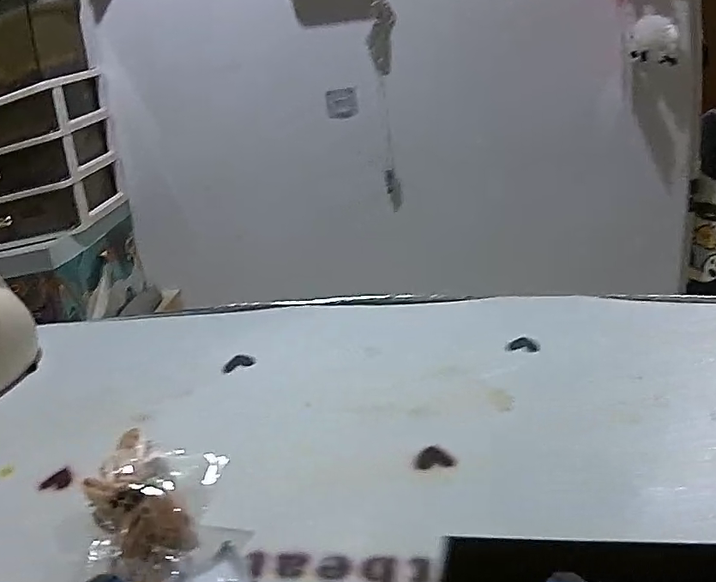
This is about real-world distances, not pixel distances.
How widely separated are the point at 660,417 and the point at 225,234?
104.2 cm

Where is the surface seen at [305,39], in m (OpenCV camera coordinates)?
(-0.094, -0.482, 1.146)

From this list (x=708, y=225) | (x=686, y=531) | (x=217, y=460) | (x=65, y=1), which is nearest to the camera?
(x=686, y=531)

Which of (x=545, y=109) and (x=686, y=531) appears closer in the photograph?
(x=686, y=531)

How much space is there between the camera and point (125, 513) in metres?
0.36

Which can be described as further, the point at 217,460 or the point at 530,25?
the point at 530,25

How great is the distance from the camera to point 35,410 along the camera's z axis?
55.8 centimetres

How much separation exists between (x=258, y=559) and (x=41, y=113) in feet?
3.18

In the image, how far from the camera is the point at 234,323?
0.67 meters

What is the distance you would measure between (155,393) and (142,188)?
2.810 ft

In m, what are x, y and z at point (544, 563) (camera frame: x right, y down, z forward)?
(0.088, 0.123, 0.267)

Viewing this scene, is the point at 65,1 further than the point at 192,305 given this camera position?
No

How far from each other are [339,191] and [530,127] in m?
0.39

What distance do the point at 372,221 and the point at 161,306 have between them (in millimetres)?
489

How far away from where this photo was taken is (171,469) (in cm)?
45.2

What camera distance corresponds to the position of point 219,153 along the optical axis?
126.4 centimetres

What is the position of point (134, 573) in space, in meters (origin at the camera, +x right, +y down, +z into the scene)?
(-0.132, 0.160, 0.328)

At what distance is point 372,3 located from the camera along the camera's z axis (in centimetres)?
109.9

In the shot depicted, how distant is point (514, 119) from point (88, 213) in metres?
0.82

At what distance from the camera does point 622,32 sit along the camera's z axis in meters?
1.04

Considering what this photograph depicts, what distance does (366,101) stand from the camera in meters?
1.19

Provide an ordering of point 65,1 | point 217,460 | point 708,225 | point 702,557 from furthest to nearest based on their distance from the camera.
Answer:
point 708,225 > point 65,1 > point 217,460 > point 702,557

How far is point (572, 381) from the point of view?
505mm
